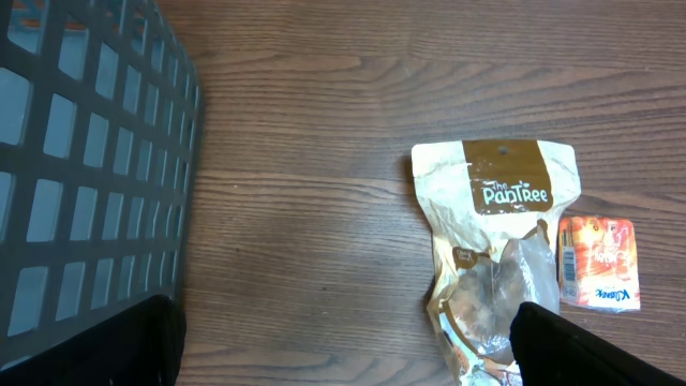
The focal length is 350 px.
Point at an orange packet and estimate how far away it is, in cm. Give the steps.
Pixel: (598, 261)
Edges: (599, 218), (599, 308)
Apparent span = 308 − 218 = 90 px
Real span ≈ 7.5 cm
Depth = focal length × real span ÷ apparent span = 350 × 7.5 ÷ 90 = 29.2 cm
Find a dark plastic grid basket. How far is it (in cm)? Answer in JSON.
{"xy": [103, 101], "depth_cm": 17.5}
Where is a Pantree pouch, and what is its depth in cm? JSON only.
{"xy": [496, 187], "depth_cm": 28.1}
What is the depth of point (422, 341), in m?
0.31
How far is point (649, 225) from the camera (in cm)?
32.0
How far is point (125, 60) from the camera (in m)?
0.19
